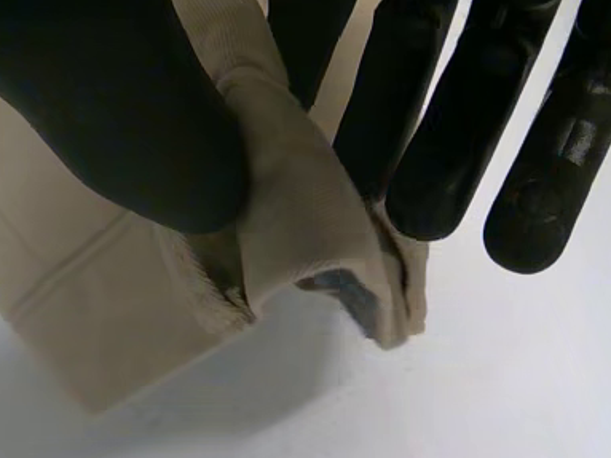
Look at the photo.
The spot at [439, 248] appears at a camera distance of 331 millimetres.
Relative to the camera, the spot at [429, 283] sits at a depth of 315 millimetres.
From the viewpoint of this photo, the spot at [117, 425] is 205 millimetres away.
